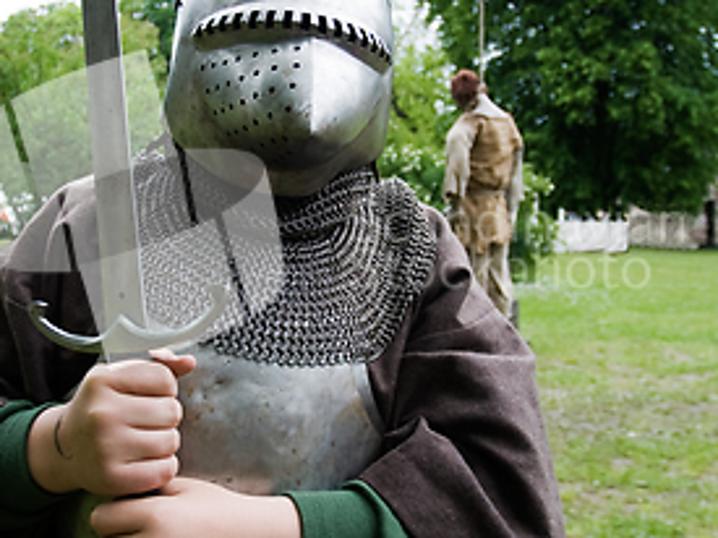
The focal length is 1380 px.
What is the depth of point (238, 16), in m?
1.26
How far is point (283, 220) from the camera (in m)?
1.34
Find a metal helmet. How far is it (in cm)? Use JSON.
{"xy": [285, 37], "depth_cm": 126.2}
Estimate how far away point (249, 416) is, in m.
1.23
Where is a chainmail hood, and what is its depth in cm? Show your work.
Pixel: (283, 262)
Endpoints: (142, 236), (421, 285)
Apparent size = √((421 − 142)² + (285 − 236)²) = 283 px
Actual size ≈ 27.4 cm
Depth = focal length × actual size ÷ apparent size = 1380 × 27.4 ÷ 283 = 133.6 cm
